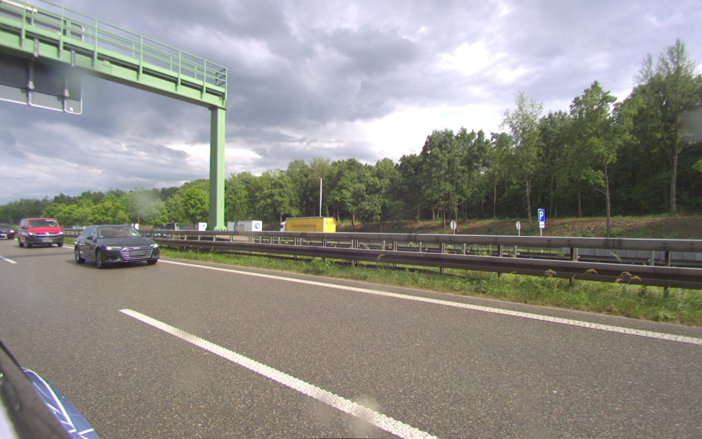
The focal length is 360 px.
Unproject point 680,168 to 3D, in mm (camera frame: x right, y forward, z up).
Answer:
(38796, 42250, 5602)

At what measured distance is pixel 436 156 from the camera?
54232mm

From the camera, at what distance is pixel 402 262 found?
28.8ft

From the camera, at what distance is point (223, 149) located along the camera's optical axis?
17.1 m

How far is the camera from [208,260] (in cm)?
1414

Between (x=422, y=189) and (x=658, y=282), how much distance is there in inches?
2369

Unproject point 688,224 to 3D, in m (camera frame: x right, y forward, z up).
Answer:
(30.51, 32.43, -0.50)

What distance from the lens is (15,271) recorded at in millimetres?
12141

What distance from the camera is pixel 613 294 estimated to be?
6119 millimetres

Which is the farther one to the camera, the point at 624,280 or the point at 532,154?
the point at 532,154

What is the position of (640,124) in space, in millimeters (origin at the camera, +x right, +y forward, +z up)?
(36399, 44962, 11256)

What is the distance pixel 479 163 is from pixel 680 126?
81.0ft

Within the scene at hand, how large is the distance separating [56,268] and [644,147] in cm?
5545

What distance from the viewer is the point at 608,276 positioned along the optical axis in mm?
6095

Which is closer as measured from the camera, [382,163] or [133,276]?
[133,276]

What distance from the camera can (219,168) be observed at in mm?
16925

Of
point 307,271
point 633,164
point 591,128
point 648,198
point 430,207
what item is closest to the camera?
point 307,271

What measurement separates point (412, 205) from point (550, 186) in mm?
22054

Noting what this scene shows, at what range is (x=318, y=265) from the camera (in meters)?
10.2

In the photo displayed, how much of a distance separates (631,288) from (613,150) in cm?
3398

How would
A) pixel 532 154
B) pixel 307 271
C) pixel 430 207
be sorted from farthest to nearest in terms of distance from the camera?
pixel 430 207, pixel 532 154, pixel 307 271

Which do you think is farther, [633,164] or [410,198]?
[410,198]

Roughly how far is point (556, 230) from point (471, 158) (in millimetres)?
17868
